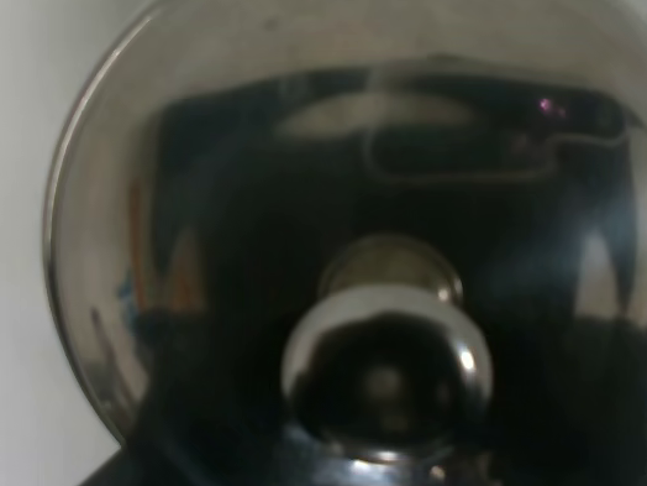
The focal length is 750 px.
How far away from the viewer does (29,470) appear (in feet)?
0.589

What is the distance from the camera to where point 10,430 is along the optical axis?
178 millimetres

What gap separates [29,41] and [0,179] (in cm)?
3.0

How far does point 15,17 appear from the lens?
6.14 inches

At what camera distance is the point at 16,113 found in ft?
0.526

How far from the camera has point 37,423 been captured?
6.95 inches

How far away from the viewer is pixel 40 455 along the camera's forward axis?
0.178 meters

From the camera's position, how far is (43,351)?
0.172 meters

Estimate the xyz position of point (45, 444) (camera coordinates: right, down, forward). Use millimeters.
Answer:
(-64, 46, 178)

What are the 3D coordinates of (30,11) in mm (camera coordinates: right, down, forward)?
(-59, -47, 155)

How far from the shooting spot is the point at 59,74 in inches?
6.19

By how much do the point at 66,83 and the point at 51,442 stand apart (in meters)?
0.082

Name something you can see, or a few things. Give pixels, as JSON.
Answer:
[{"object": "stainless steel teapot", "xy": [385, 163]}]
